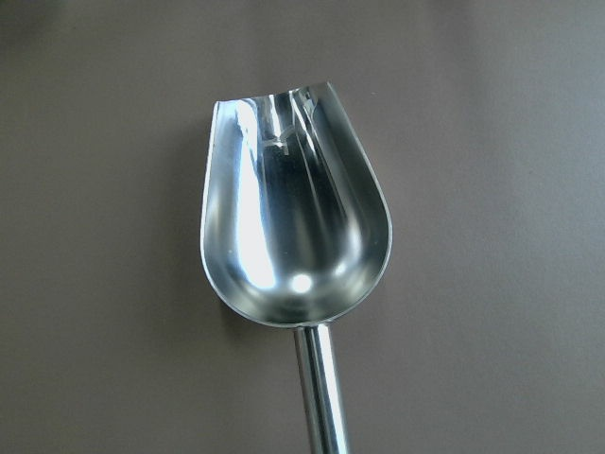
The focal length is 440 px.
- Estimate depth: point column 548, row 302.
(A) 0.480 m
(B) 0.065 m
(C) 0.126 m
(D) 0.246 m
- D
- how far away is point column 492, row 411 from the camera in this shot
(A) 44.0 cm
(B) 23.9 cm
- B
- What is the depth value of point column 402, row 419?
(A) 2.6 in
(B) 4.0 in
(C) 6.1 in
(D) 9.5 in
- D
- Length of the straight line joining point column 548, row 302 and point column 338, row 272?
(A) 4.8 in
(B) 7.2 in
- A
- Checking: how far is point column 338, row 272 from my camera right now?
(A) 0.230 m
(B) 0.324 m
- A
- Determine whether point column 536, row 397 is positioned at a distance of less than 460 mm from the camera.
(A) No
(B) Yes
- B
